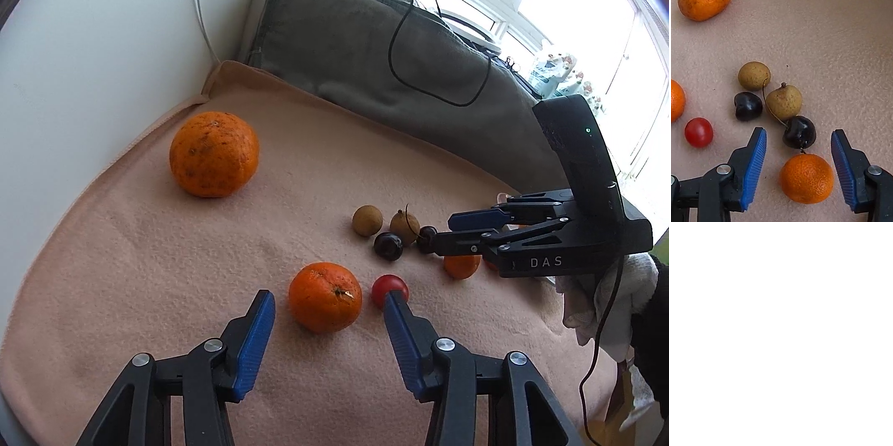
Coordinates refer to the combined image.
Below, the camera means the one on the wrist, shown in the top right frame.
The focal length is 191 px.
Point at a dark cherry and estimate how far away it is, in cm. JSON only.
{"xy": [799, 131], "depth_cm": 13.3}
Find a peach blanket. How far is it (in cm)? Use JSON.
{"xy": [873, 75], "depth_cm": 16.5}
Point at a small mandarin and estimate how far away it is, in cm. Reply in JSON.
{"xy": [806, 178], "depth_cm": 10.6}
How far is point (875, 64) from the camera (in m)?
0.169
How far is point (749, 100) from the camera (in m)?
0.146
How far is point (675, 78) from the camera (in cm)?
17.1
